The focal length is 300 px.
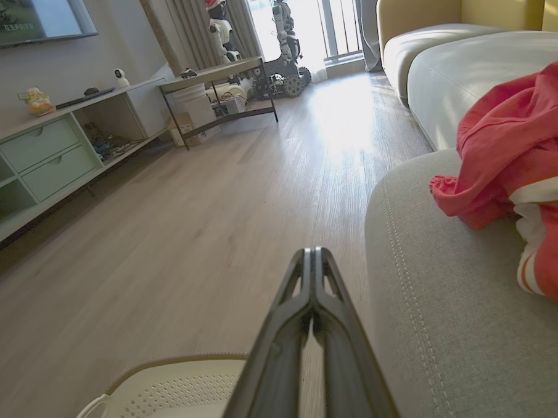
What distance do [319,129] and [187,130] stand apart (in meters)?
1.024

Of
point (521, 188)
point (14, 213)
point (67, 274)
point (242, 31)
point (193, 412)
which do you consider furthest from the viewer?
point (242, 31)

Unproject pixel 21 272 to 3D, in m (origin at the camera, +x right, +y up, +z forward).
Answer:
(-1.065, -0.263, 1.358)

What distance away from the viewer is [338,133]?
1.713m

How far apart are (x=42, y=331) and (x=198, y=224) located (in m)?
0.568

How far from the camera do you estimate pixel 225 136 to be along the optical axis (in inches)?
93.06

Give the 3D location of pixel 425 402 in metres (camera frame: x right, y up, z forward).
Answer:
(0.101, -0.135, 0.203)

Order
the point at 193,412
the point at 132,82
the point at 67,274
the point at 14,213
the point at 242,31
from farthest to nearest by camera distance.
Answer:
1. the point at 242,31
2. the point at 132,82
3. the point at 14,213
4. the point at 67,274
5. the point at 193,412

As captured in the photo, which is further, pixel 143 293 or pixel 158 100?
pixel 158 100

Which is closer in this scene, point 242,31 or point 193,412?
point 193,412

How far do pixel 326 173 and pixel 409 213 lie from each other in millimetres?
980

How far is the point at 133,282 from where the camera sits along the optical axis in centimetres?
103.5

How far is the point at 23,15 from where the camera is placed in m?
1.846

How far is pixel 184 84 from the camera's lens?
2.123 m

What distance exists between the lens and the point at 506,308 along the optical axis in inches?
8.14

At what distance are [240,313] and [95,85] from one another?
7.364 ft

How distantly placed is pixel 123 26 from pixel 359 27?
2146mm

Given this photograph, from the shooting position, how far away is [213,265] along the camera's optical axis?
0.988 metres

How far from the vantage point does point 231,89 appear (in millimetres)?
2995

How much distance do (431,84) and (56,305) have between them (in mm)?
1444

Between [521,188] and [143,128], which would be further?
[143,128]

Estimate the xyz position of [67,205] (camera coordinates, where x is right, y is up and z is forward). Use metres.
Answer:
(-1.276, 0.019, 1.977)

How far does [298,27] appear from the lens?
3.300 m
